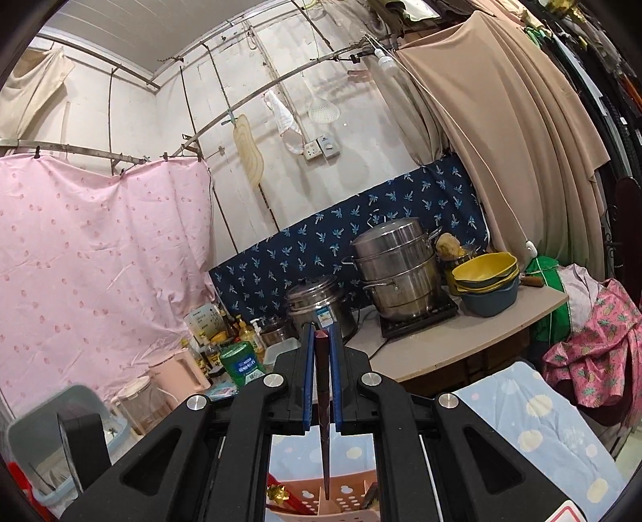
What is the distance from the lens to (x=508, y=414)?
1.041ft

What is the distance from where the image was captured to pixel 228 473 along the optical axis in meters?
0.039

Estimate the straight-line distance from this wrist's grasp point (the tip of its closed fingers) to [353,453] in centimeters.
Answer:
45.3

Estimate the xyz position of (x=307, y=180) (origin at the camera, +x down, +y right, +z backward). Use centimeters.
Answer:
(-46.7, -8.1, -124.1)

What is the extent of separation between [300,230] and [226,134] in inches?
30.73

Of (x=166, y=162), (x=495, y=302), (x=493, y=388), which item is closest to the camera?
(x=493, y=388)

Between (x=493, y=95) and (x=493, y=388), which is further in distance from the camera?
(x=493, y=95)

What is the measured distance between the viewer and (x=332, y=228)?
114.3 cm

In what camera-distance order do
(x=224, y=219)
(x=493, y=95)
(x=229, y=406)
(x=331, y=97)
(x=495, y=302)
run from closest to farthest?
(x=229, y=406)
(x=495, y=302)
(x=493, y=95)
(x=331, y=97)
(x=224, y=219)

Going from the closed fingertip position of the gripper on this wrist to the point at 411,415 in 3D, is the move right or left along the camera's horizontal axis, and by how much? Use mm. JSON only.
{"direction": "right", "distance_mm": 24}

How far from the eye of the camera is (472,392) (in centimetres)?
43.9

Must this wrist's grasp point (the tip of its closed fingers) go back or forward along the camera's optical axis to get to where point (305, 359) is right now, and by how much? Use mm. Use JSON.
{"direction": "back", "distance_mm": 37}

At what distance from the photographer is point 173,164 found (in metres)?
1.079

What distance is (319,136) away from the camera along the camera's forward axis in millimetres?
1183

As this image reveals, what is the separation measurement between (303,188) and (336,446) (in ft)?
3.768

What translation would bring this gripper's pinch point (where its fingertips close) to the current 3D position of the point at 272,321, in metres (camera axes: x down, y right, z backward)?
(0.215, -0.250, -1.066)

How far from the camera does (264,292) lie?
4.237ft

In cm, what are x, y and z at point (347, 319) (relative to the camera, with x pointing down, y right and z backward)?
(19.9, 10.1, -99.0)

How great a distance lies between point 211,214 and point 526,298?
5.122 ft

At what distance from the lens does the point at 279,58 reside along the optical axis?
111.2 cm

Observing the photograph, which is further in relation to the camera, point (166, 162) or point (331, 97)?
point (331, 97)

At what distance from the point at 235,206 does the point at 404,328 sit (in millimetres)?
1093

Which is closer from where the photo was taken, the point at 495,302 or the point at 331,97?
the point at 495,302

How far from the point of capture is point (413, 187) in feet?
3.445

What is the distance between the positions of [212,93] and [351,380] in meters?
1.809

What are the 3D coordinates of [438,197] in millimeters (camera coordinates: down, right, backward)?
(-329, 525, -1007)

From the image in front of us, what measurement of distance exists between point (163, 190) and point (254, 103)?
2.389ft
